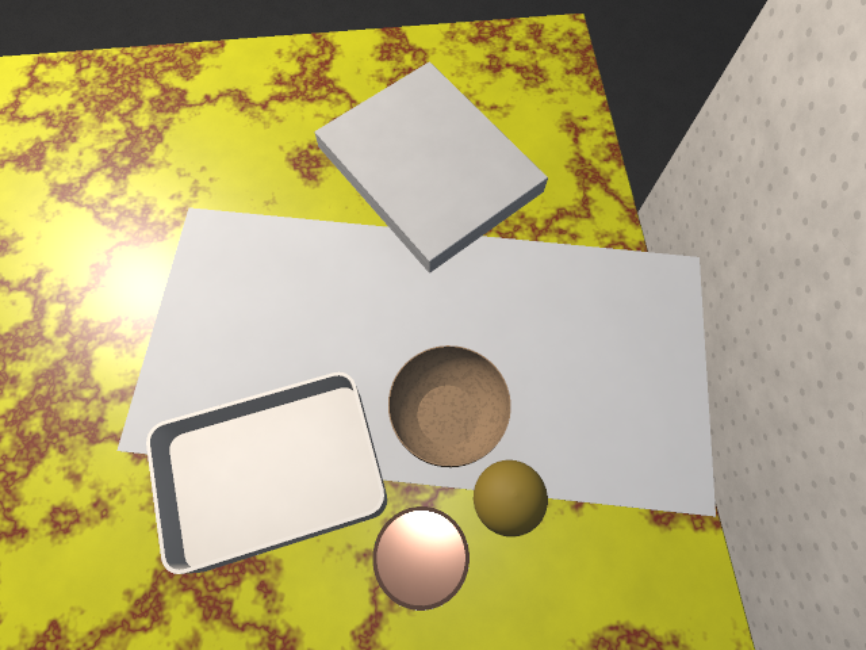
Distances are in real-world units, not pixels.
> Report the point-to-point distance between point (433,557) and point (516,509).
around 85 millimetres
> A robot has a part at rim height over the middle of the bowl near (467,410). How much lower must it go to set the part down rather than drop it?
around 47 millimetres
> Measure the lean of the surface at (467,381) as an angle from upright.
around 50°
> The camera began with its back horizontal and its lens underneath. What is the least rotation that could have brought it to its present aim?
around 21°
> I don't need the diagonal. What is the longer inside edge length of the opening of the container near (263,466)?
around 188 millimetres
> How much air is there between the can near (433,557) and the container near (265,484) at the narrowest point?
around 11 millimetres
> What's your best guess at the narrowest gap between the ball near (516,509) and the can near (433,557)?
around 18 millimetres
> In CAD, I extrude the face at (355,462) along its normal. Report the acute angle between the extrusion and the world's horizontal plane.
around 90°
